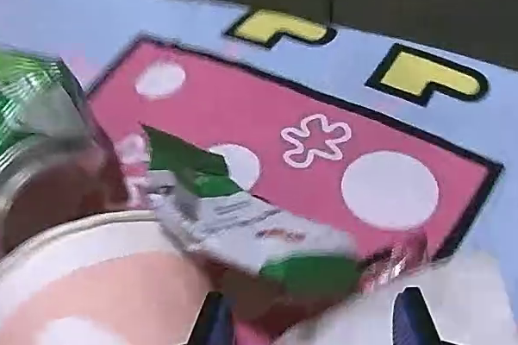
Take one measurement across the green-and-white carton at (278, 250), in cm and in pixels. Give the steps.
True size ~ 7.5 cm
Endpoints: (149, 169), (348, 294)
Apparent size = sqrt((348 - 149)**2 + (294 - 169)**2) = 235 px
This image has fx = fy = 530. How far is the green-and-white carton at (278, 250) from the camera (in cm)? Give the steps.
Depth = focal length * true size / apparent size = 530 * 7.5 / 235 = 16.9 cm
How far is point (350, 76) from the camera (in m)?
0.271
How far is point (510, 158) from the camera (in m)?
0.236
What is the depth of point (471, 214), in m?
0.217
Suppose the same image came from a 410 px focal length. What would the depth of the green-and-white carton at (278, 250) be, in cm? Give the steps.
Depth = focal length * true size / apparent size = 410 * 7.5 / 235 = 13.1 cm
